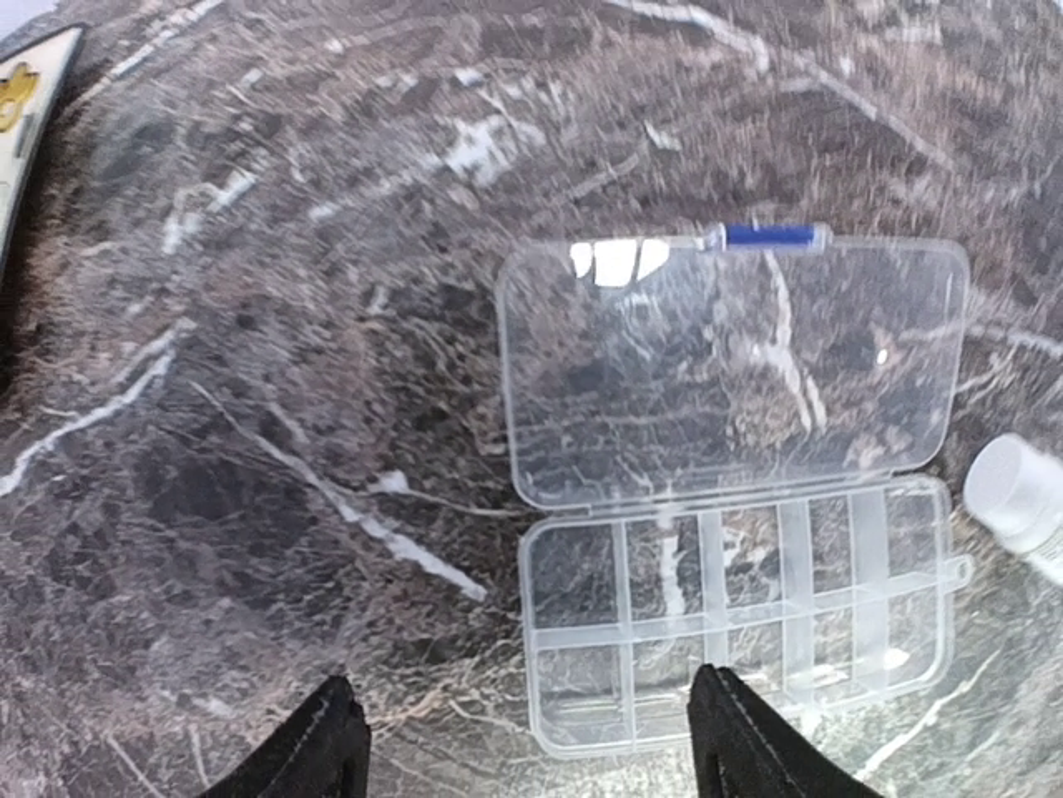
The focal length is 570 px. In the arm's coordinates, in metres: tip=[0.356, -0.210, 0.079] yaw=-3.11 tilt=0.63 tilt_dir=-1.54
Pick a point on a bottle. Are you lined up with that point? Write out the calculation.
Bottle: pixel (1009, 472)
Going straight down, the gripper lands at: (530, 639)
Offset right in the picture ≈ 0.146 m
Offset up in the picture ≈ 0.036 m
Picture right, in the arm's axes = (cos(yaw), sin(yaw)) = (cos(-3.11), sin(-3.11)) = (-1.000, -0.032)
Picture up, in the arm's axes = (-sin(yaw), cos(yaw)) = (0.032, -1.000)
Move = offset right * picture right + offset up * picture up = 0.146 * (-1.000, -0.032) + 0.036 * (0.032, -1.000) = (-0.145, -0.041) m
New position = tip + move = (0.356, -0.210) + (-0.145, -0.041) = (0.211, -0.251) m
Length of the move = sqrt((-0.145)^2 + (-0.041)^2) = 0.151 m
Lined up (within 0.02 m)? 0.151 >= 0.02, so no
